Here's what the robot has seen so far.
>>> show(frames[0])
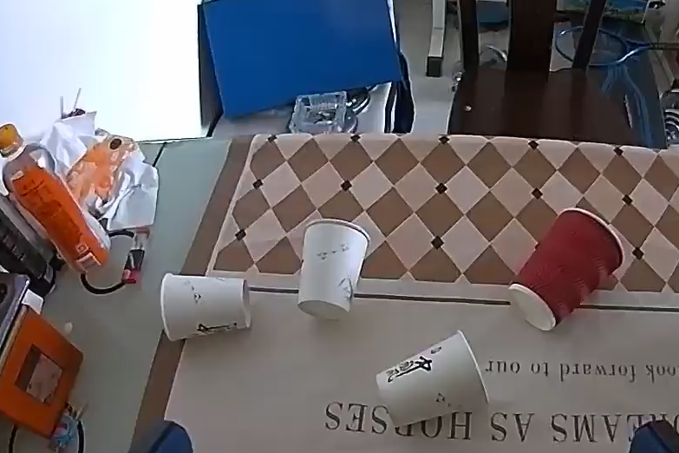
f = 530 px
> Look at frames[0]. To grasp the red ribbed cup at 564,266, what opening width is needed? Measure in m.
0.077
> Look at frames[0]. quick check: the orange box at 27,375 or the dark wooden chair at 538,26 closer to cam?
orange box
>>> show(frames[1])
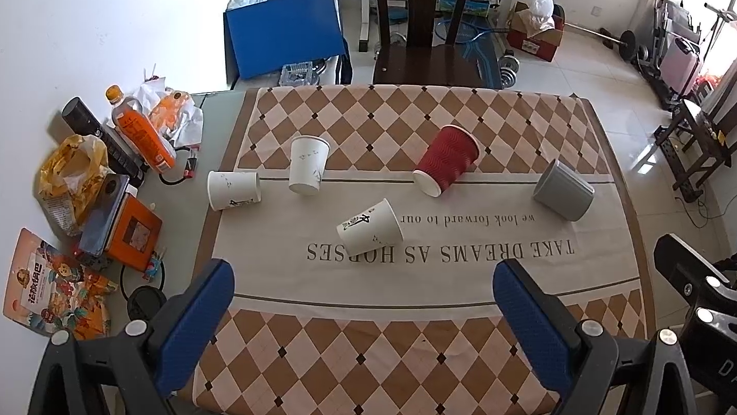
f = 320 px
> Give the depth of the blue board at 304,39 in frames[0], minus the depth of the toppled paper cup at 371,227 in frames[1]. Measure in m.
0.692
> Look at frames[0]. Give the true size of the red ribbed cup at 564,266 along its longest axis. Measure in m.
0.133
